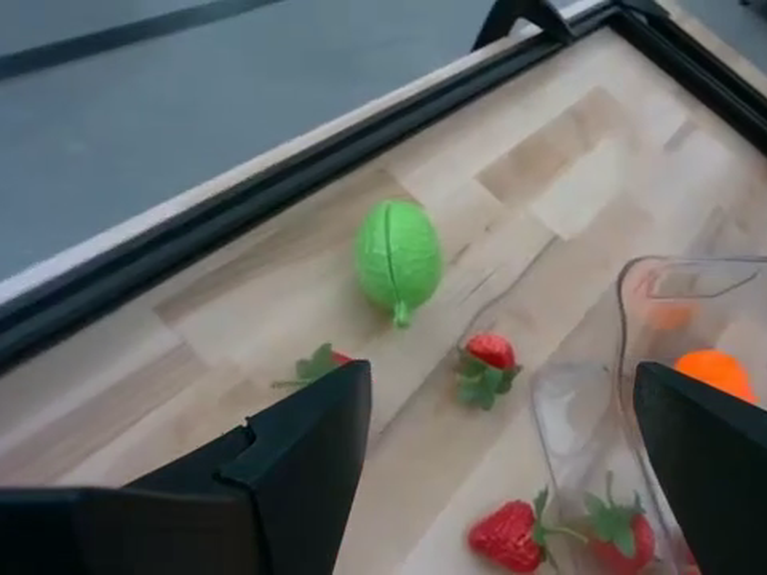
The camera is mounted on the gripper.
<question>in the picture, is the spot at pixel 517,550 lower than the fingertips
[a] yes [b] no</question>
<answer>a</answer>
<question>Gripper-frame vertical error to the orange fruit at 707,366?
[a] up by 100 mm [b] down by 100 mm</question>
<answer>b</answer>
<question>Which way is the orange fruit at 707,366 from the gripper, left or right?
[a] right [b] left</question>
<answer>a</answer>
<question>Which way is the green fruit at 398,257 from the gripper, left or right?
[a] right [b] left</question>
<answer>b</answer>
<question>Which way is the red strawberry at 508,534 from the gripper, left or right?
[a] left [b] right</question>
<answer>b</answer>
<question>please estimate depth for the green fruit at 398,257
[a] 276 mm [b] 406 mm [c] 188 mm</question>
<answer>a</answer>
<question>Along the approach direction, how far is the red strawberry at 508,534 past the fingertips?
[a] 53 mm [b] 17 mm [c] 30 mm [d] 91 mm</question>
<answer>d</answer>
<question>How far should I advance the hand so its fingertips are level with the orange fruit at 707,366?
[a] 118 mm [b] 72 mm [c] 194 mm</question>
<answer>c</answer>
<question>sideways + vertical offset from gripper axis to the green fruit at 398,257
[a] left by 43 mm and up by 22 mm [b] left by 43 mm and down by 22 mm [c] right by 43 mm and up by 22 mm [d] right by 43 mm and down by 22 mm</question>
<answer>b</answer>
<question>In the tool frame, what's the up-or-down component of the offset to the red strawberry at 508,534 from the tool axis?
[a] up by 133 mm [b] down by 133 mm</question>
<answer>b</answer>
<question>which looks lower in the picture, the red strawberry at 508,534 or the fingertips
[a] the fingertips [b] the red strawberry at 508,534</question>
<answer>b</answer>
